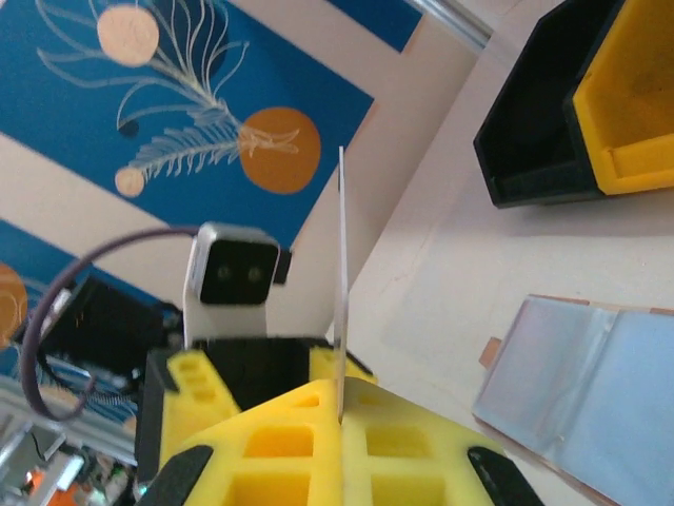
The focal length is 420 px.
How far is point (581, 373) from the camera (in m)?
0.248
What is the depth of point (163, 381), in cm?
16.9
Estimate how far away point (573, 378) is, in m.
0.251
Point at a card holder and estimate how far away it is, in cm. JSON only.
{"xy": [590, 369], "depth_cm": 24.4}
